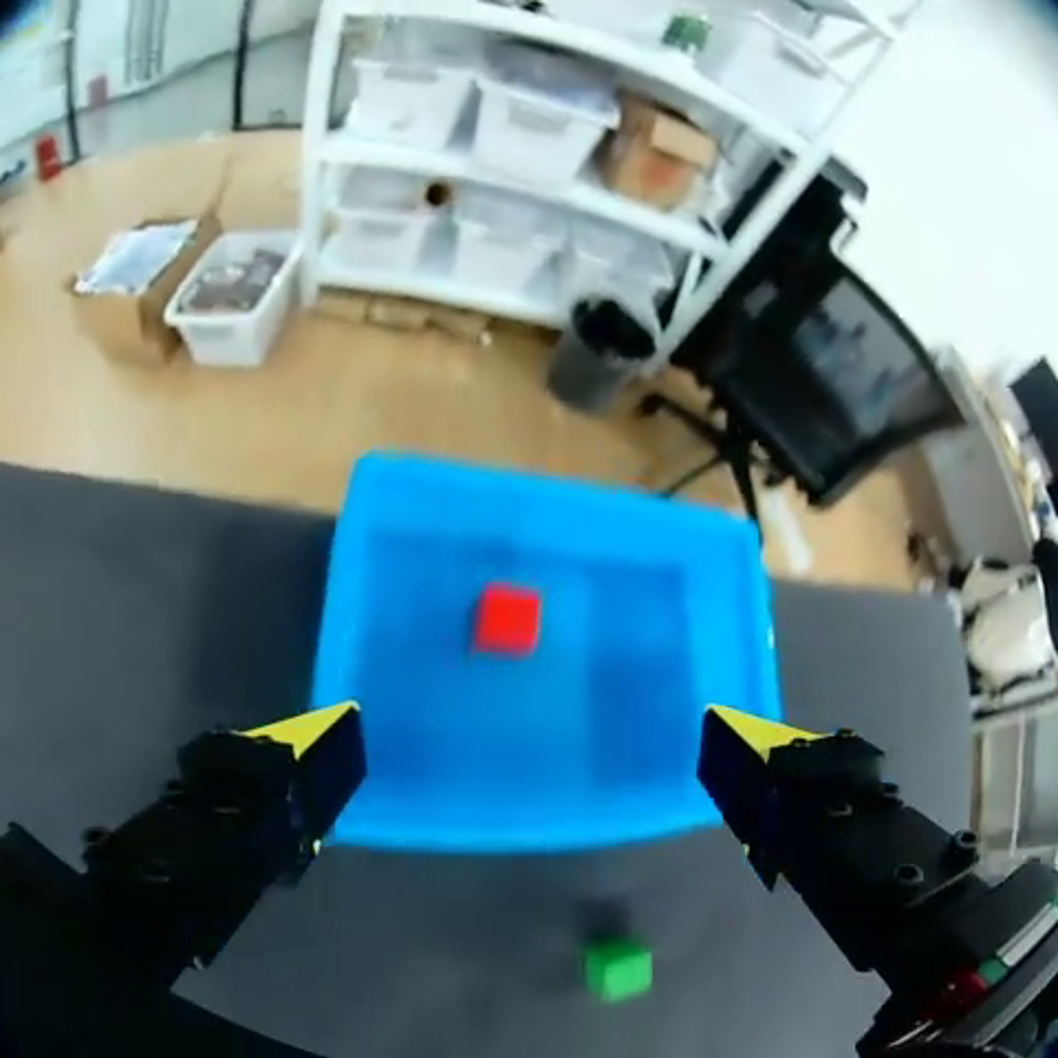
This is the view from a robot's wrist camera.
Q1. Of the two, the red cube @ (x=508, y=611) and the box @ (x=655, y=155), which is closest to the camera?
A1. The red cube, I think.

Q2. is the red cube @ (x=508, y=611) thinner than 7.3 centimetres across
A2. yes

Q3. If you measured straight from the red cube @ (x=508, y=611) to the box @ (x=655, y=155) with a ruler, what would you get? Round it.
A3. That's roughly 108 centimetres.

